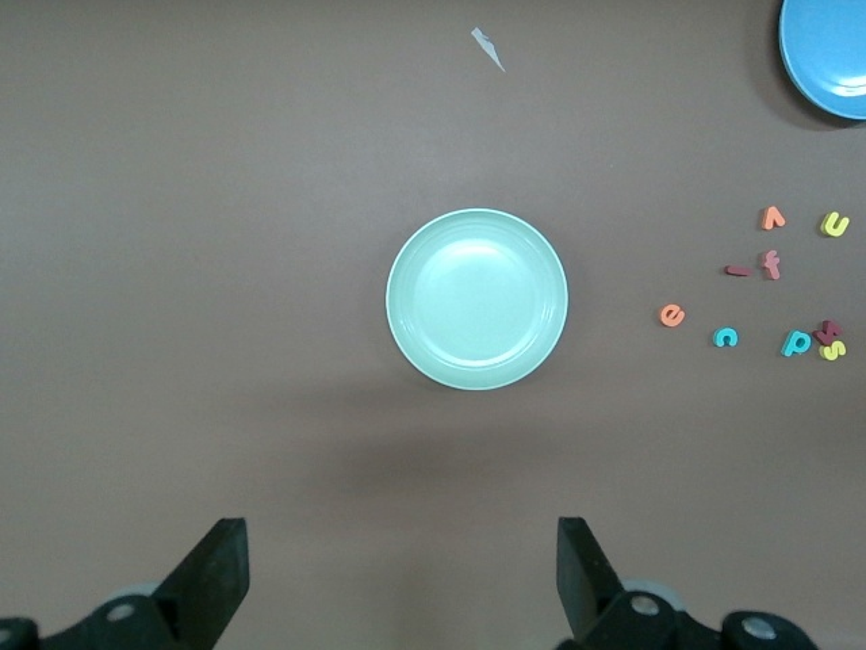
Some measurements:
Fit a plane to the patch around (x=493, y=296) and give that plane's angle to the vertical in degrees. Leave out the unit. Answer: 89
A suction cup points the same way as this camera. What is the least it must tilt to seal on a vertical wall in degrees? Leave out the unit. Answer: 83
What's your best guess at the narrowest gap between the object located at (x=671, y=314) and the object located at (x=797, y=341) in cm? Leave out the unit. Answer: 12.3
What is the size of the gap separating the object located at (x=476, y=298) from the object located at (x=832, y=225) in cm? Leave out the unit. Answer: 30.0
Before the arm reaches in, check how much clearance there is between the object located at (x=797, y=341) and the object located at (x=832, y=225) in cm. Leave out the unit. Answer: 10.9
